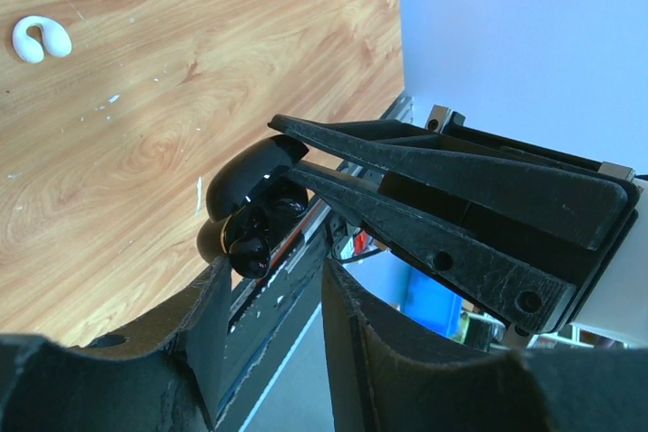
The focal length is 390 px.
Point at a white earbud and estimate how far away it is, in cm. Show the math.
Position in the image: (28, 48)
Edge pixels: (13, 44), (66, 31)
Size in the image = sqrt((66 - 13)^2 + (44 - 31)^2) = 55 px
Actual size: about 2.8 cm
Distance = focal length * actual size / size in the image = 390 * 2.8 / 55 = 19.9 cm
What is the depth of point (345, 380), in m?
0.092
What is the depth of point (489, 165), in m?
0.142
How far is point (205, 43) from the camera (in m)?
0.318
